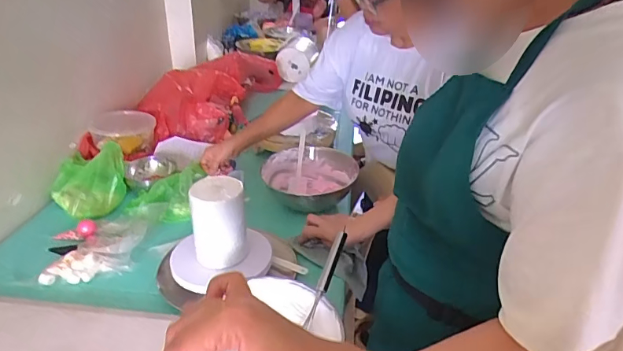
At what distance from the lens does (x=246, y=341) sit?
0.274 m

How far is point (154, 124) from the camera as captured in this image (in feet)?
4.354

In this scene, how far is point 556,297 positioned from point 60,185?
1.075 meters

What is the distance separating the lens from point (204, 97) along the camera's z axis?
4.879 ft

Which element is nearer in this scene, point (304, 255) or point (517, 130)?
point (517, 130)

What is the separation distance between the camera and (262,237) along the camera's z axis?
93.6cm

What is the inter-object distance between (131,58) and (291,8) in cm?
117.8

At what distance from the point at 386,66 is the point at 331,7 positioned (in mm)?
1000

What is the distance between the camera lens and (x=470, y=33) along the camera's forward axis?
0.640 meters

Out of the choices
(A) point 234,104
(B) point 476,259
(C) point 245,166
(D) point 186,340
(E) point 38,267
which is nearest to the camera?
(D) point 186,340

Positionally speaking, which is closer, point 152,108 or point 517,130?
point 517,130

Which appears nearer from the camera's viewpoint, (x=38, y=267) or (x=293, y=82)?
(x=38, y=267)

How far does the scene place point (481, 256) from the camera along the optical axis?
529mm

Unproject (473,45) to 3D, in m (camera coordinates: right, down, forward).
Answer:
(0.248, -0.199, 0.690)

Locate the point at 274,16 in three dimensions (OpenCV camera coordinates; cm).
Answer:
(-20.8, -90.3, 257.4)

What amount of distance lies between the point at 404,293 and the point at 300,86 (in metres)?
0.669

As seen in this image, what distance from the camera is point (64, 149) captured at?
45.41 inches

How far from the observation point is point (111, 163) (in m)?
1.105

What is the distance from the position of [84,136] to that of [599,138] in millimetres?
1207

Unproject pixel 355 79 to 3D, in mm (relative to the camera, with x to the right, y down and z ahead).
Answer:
(108, -239, 1123)

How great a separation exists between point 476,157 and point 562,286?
0.514 feet

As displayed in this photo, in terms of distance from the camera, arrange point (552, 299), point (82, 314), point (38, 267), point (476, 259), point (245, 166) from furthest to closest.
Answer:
point (245, 166), point (38, 267), point (82, 314), point (476, 259), point (552, 299)

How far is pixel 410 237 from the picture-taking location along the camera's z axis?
59.5cm
